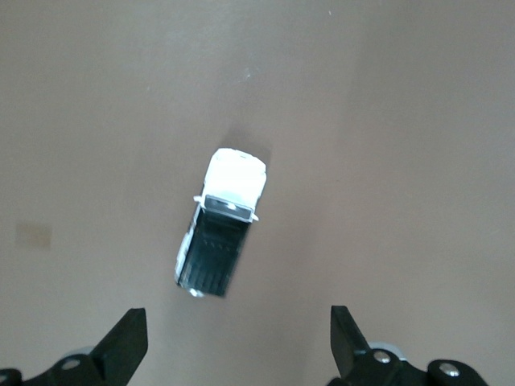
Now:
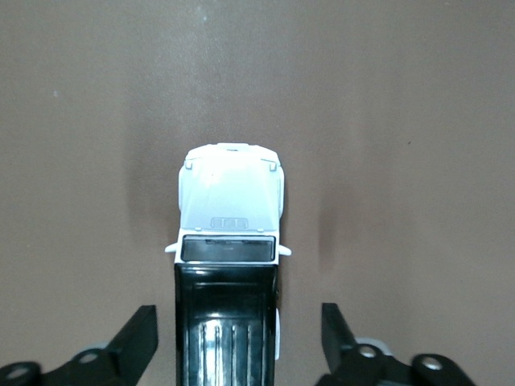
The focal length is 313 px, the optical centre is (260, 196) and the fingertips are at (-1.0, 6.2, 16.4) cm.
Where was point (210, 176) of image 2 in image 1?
[228, 167]
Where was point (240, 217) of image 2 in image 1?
[236, 194]
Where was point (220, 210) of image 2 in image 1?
[228, 187]
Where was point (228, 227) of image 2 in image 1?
[229, 197]
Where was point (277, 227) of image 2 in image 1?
[253, 206]
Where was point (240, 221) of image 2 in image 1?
[236, 196]
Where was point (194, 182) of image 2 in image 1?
[219, 167]
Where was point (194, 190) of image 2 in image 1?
[217, 173]
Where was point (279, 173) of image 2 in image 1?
[264, 176]
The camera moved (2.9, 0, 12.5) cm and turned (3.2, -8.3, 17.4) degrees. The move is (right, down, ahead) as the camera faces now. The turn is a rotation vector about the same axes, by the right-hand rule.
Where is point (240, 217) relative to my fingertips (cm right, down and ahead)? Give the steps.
In image 1: (236, 194)
Lens distortion: small
Without the rotation = (236, 194) rotated by (-3.2, 8.3, -17.4) degrees = (284, 212)
Disparity in x = 284 - 240 = 44 px
Pixels from centre = 284 - 260 = 24 px
Depth = (focal length * move right - pixels from centre * move ahead) / disparity = (313 * 2.9 - 24 * 12.5) / 44 = (907.7 - 300) / 44 = 607.7 / 44 = 13.8 cm
Right of the camera = (x - centre x) * depth / focal length = (240 - 260) * 13.8 / 313 = -0.9 cm
Down from the camera = (y - centre y) * depth / focal length = (217 - 196) * 13.8 / 313 = 0.9 cm
From the fingertips = (right, down, depth) - fingertips = (-0.9, 0.9, 13.8) - (-1.0, 6.2, 16.4) = (0.1, -5.3, -2.6) cm
Between the fingers? no
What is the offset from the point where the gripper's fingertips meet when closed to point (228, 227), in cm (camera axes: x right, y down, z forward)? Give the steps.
In image 1: (229, 197)
Lens distortion: small
Without the rotation = (229, 197) rotated by (-3.2, 8.3, -17.4) degrees = (278, 217)
Disparity in x = 278 - 228 = 50 px
Pixels from centre = 278 - 260 = 18 px
Depth = (focal length * move right - pixels from centre * move ahead) / disparity = (313 * 2.9 - 18 * 12.5) / 50 = (907.7 - 225) / 50 = 682.7 / 50 = 13.7 cm
Right of the camera = (x - centre x) * depth / focal length = (228 - 260) * 13.7 / 313 = -1.4 cm
Down from the camera = (y - centre y) * depth / focal length = (227 - 196) * 13.7 / 313 = 1.4 cm
From the fingertips = (right, down, depth) - fingertips = (-1.4, 1.4, 13.7) - (-1.0, 6.2, 16.4) = (-0.4, -4.8, -2.7) cm
Between the fingers? no
